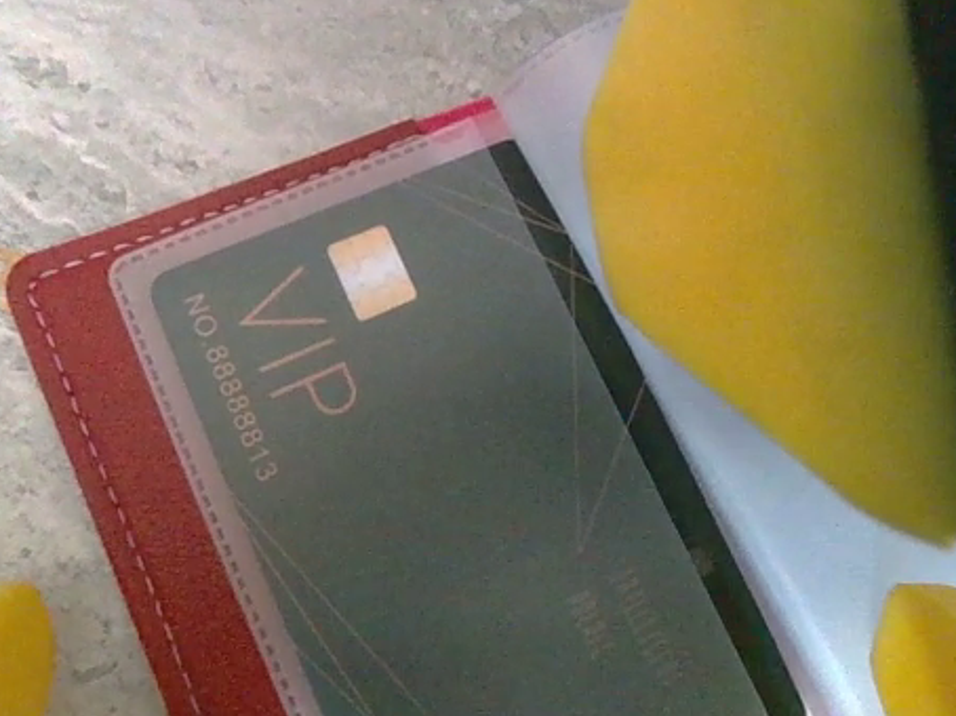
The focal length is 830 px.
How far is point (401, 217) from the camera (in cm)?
11.7
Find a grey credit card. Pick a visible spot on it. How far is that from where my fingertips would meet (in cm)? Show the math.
Where the fingertips would meet: pixel (461, 632), depth ≈ 9.3 cm
Grey credit card: pixel (508, 603), depth ≈ 10.8 cm
Ahead = object depth − fingertip depth = 10.8 − 9.3 = 1.5 cm
Right of the fingertips ≈ 0.6 cm
Down from the fingertips ≈ 0.2 cm
Straight-line distance = √(ahead² + right² + down²) = √(1.5² + 0.6² + 0.2²) = 1.6 cm
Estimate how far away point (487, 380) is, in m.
0.11
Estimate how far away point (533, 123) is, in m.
0.12
